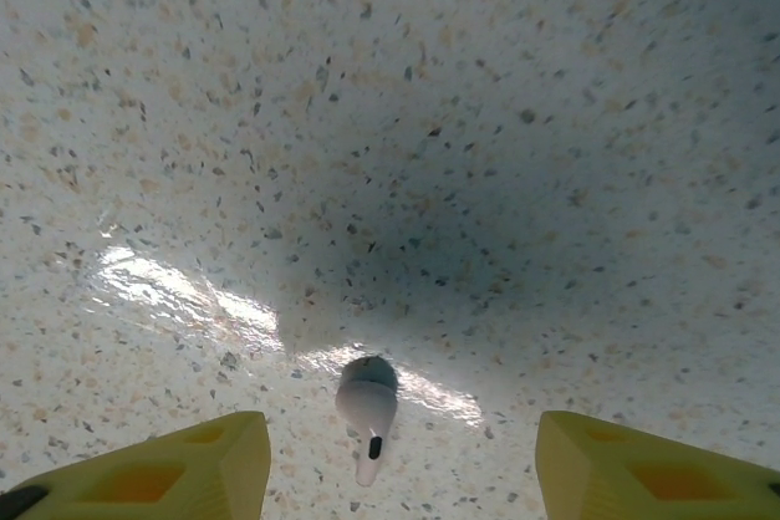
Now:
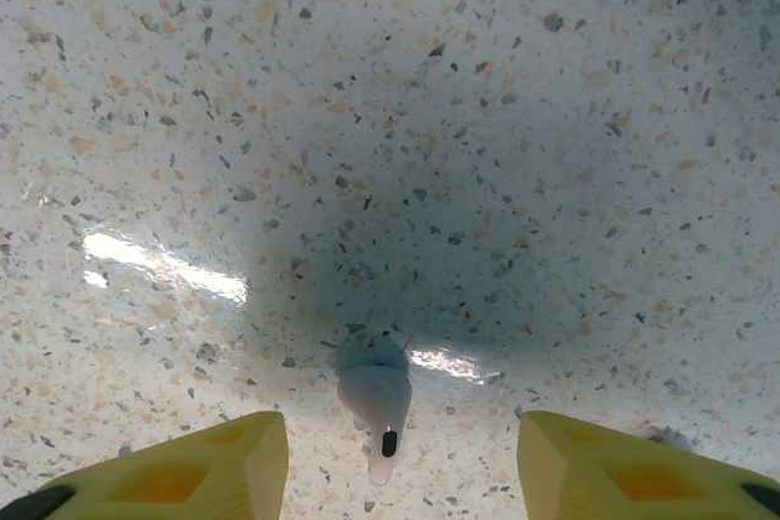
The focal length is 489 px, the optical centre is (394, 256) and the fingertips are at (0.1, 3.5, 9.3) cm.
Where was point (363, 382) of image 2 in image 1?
[357, 395]
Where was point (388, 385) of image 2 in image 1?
[378, 398]
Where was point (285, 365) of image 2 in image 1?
[293, 376]
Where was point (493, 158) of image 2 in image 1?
[475, 218]
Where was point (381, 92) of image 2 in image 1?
[388, 161]
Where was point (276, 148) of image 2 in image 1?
[302, 199]
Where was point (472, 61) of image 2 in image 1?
[462, 142]
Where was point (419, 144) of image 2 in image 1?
[416, 204]
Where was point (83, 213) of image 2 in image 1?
[143, 239]
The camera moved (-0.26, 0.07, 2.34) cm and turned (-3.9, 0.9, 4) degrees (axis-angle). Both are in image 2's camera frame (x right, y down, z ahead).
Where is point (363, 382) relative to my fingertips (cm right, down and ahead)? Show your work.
Same point in image 1: (357, 395)
Lens distortion: small
With the camera's turn undone = (357, 395) rotated by (3.9, -0.9, -4) degrees = (358, 362)
Shift in y = 362 - 382 = -20 px
Pixels from centre = 362 - 256 = 106 px
Depth = (focal length × move down - pixels from centre × move ahead) / shift = (489 × 0.07 - 106 × 2.34) / (-20) = (34.23 - 248.04) / (-20) = -213.81 / (-20) = 10.7 cm
Right of the camera = (x - centre x) × depth / focal length = (363 - 394) × 10.7 / 489 = -0.7 cm
Down from the camera = (y - centre y) × depth / focal length = (382 - 256) × 10.7 / 489 = 2.8 cm
From the fingertips = (right, down, depth) - fingertips = (-0.7, 2.8, 10.7) - (0.1, 3.5, 9.3) = (-0.8, -0.7, 1.4) cm
If I closed now, would that point be between the fingertips? no
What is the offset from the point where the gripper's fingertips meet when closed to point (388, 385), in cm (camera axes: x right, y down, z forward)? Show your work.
Same point in image 1: (378, 398)
Lens distortion: small
With the camera's turn undone = (378, 398) rotated by (3.9, -0.9, -4) degrees = (379, 364)
Shift in y = 364 - 385 = -21 px
Pixels from centre = 364 - 256 = 108 px
Depth = (focal length × move down - pixels from centre × move ahead) / shift = (489 × 0.07 - 108 × 2.34) / (-21) = (34.23 - 252.72) / (-21) = -218.49 / (-21) = 10.4 cm
Right of the camera = (x - centre x) × depth / focal length = (388 - 394) × 10.4 / 489 = -0.1 cm
Down from the camera = (y - centre y) × depth / focal length = (385 - 256) × 10.4 / 489 = 2.7 cm
From the fingertips = (right, down, depth) - fingertips = (-0.1, 2.7, 10.4) - (0.1, 3.5, 9.3) = (-0.2, -0.8, 1.1) cm
If I closed now, would that point be between the fingertips? maybe
